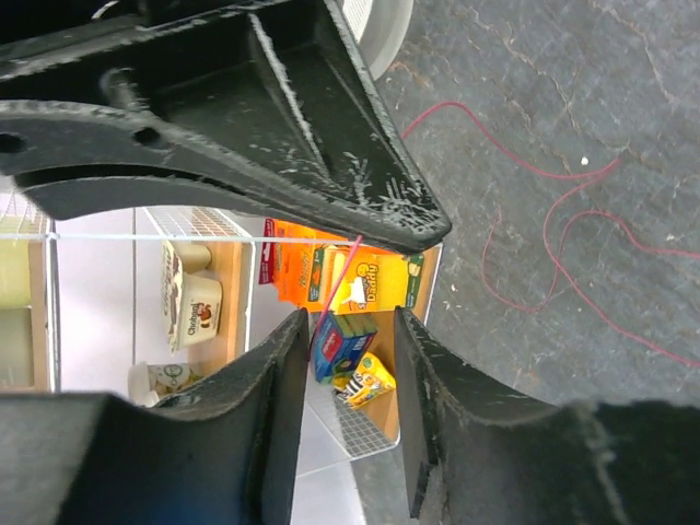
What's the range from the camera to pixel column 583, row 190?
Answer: Approximately 38.9 cm.
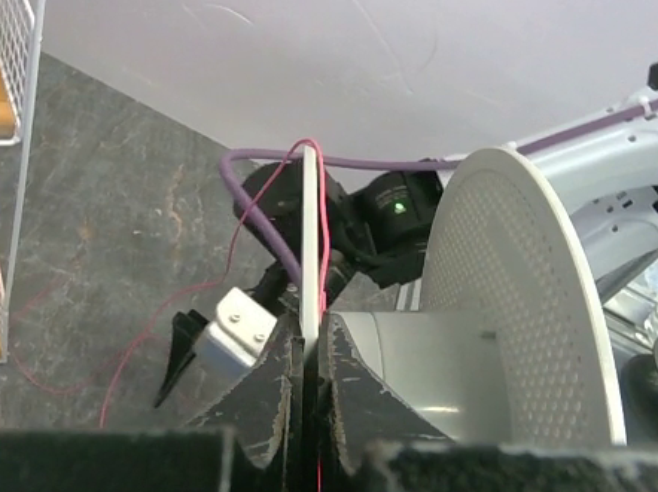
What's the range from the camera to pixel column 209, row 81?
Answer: Approximately 84.0 cm.
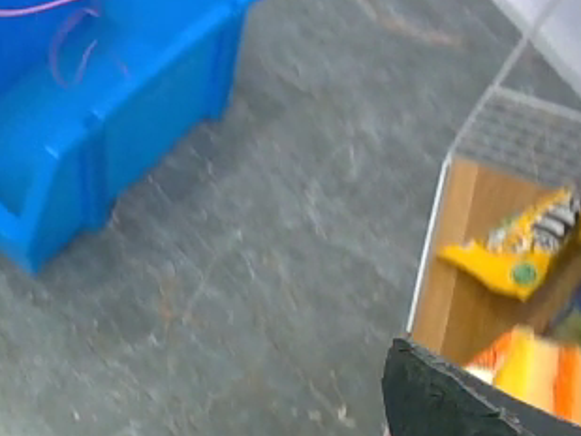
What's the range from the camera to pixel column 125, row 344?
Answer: Approximately 45.8 cm.
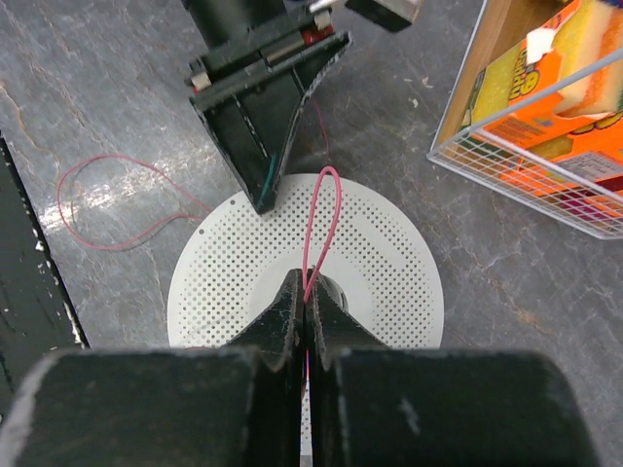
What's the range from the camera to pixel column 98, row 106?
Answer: Approximately 32.8 cm.
